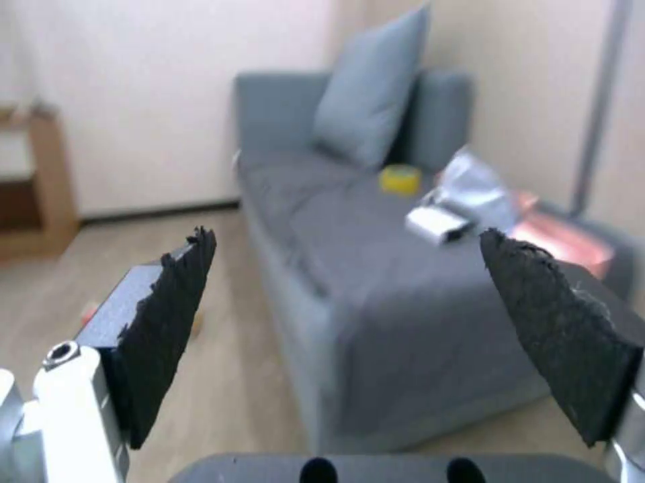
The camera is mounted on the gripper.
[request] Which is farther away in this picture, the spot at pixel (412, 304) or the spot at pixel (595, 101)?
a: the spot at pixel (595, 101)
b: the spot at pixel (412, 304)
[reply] a
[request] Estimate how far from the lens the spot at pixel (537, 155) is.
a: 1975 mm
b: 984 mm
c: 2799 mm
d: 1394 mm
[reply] b
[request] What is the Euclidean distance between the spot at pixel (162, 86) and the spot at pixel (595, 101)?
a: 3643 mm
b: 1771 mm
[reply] b
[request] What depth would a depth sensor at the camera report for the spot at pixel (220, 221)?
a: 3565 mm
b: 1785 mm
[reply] b
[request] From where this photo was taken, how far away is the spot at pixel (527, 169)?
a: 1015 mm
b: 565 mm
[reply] a
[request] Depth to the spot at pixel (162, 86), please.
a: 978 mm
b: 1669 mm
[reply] b
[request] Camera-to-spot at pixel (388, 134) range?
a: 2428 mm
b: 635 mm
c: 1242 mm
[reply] c
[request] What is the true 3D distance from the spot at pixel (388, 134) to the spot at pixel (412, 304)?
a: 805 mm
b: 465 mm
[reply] a
